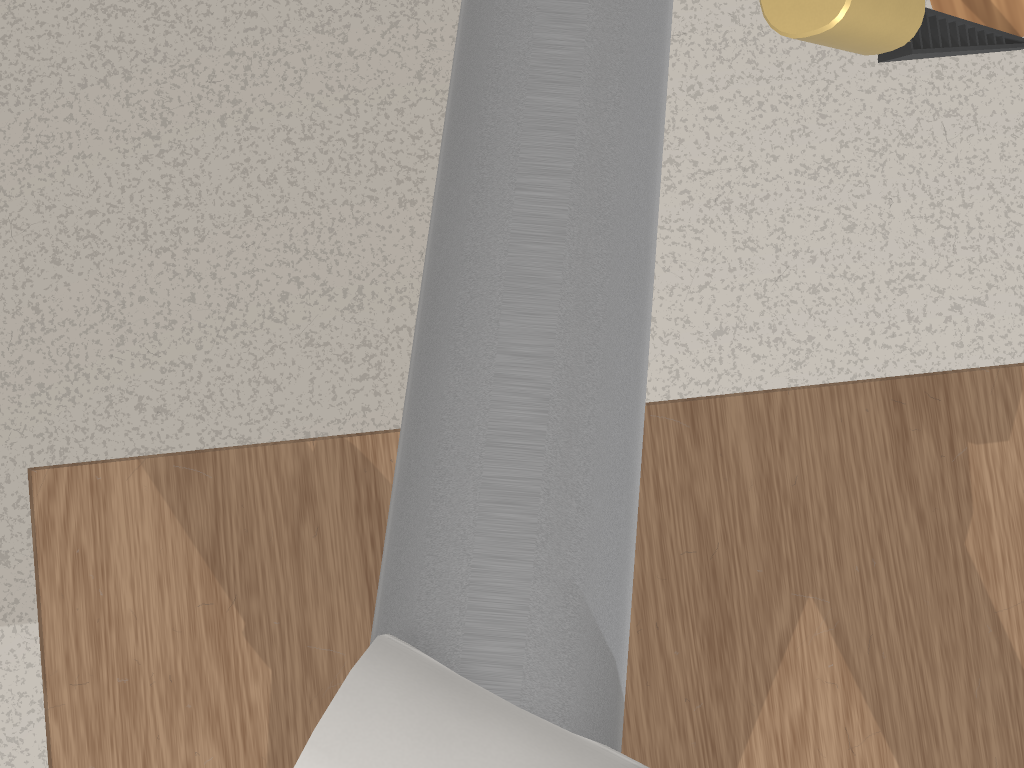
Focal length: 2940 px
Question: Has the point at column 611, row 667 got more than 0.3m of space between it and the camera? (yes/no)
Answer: yes

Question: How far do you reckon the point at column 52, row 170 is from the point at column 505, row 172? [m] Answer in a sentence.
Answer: That's roughly 1.65m.

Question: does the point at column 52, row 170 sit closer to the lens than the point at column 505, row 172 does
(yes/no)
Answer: no

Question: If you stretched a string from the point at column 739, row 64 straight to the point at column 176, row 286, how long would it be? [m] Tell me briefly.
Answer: Looks like 0.49m.

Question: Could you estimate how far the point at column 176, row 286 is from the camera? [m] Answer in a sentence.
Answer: It's about 2.32m away.

